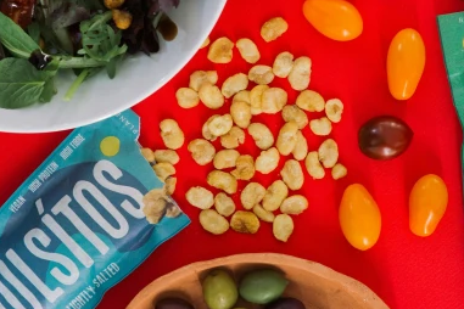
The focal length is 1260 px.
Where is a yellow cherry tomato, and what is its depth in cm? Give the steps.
Pixel: (406, 63)
Endpoints: (401, 99), (409, 27)
Size in the image = √((409 − 401)² + (99 − 27)²) = 72 px
True size ≈ 3.5 cm
Distance from the camera = focal length × true size ÷ size in the image = 1260 × 3.5 ÷ 72 = 61.2 cm
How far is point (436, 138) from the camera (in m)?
0.62
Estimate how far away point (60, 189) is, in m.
0.62
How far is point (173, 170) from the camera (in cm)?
62.1
